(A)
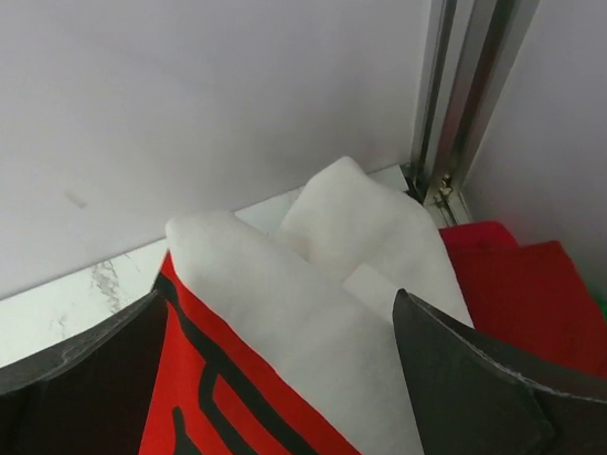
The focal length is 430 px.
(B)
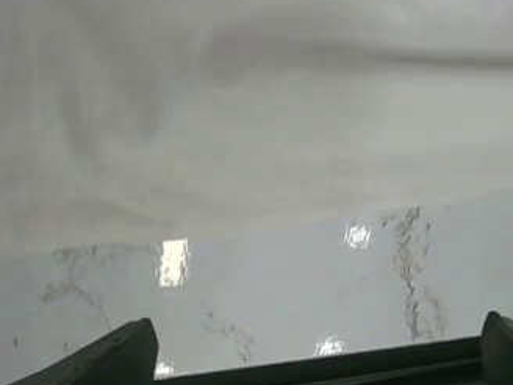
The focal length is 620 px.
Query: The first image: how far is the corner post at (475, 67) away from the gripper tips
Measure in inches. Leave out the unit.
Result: 5.8
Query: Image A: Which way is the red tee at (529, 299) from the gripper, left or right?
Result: right
